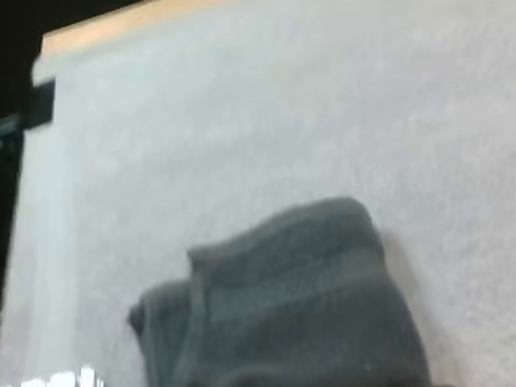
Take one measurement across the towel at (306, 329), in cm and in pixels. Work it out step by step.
Physical size ~ 15.1 cm
Opposite edges: (147, 380), (402, 299)
Apparent size = sqrt((402 - 147)**2 + (380 - 299)**2) = 268 px
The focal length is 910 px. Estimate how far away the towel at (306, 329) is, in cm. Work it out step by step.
Distance from the camera = focal length * physical size / apparent size = 910 * 15.1 / 268 = 51.3 cm
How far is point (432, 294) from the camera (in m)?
0.520
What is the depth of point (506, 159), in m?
0.579
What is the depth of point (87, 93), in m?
0.816
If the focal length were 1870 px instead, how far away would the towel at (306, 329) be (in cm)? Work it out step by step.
Distance from the camera = focal length * physical size / apparent size = 1870 * 15.1 / 268 = 105.4 cm
